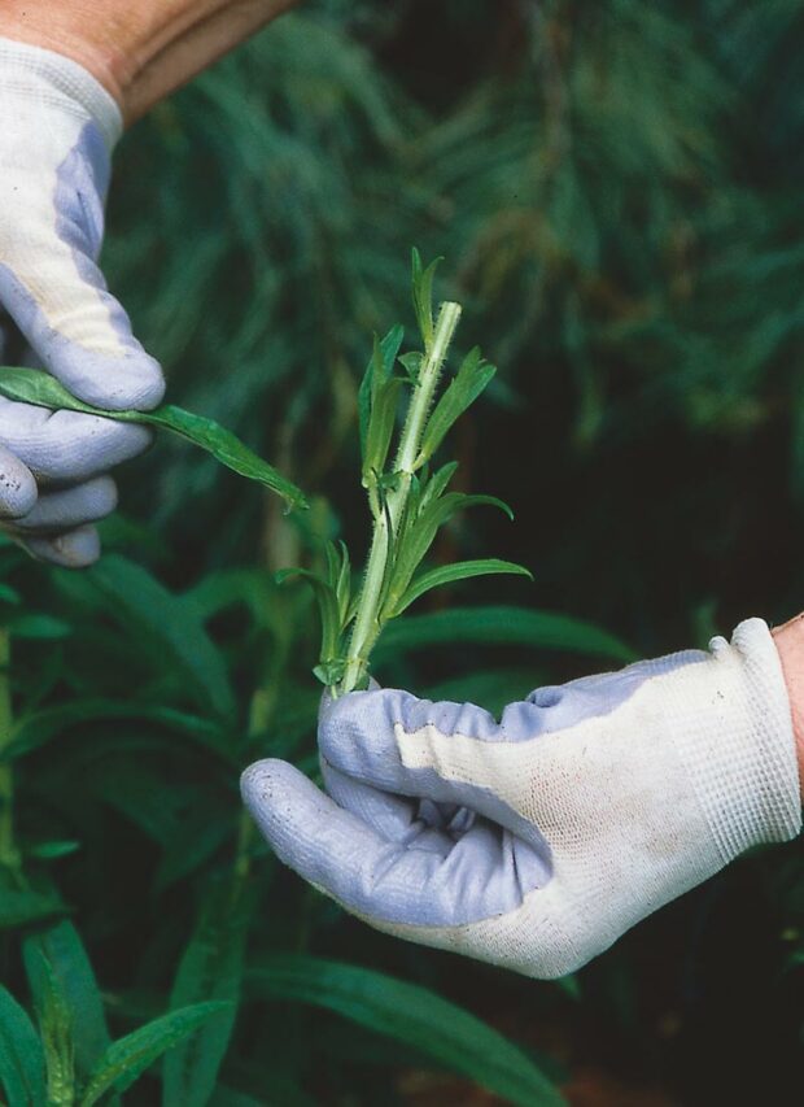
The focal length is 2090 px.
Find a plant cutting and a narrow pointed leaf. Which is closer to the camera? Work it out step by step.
Plant cutting: pixel (402, 488), depth ≈ 60.2 cm
Narrow pointed leaf: pixel (501, 631), depth ≈ 76.9 cm
Depths: 60.2 < 76.9
Answer: plant cutting
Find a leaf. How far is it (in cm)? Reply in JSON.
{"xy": [409, 1021], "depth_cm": 68.7}
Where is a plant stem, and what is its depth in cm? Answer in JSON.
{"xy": [396, 501], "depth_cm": 60.2}
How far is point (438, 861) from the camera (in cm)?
60.7
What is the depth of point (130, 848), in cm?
84.3
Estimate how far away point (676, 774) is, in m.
0.593
